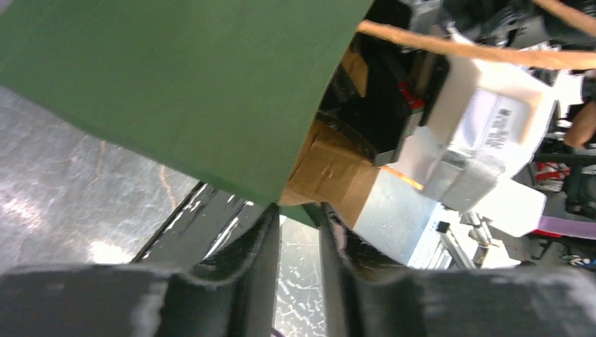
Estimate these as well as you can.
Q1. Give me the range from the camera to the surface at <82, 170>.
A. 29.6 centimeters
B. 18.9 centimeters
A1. A.

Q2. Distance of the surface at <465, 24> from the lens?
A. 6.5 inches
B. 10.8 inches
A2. A.

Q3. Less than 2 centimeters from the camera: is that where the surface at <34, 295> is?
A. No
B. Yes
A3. A.

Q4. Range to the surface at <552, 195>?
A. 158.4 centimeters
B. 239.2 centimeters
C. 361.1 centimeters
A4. C.

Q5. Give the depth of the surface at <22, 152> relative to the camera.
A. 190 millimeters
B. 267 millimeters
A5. B.

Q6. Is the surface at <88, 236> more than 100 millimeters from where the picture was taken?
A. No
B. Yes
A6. B.

